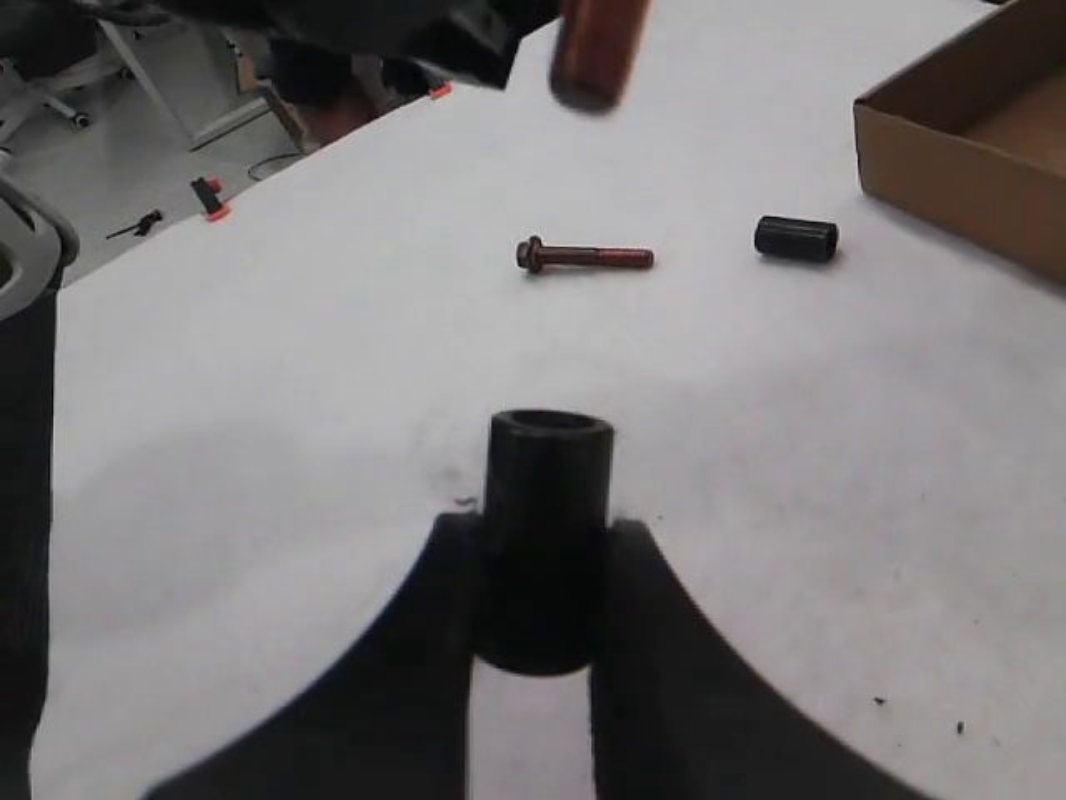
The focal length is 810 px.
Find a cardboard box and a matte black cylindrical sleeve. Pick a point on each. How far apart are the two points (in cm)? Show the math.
Cardboard box: pixel (975, 124), depth: about 39.0 cm
Matte black cylindrical sleeve: pixel (550, 502), depth: about 10.7 cm
Gap across the image: about 24.3 cm
Depth gap = 39.0 - 10.7 = 28.3 cm
Straight-line distance = sqrt(gap across the image^2 + depth gap^2) = sqrt(24.3^2 + 28.3^2) = 37.3 cm
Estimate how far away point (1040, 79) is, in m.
0.395
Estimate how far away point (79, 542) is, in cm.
40.4
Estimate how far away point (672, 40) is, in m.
0.549
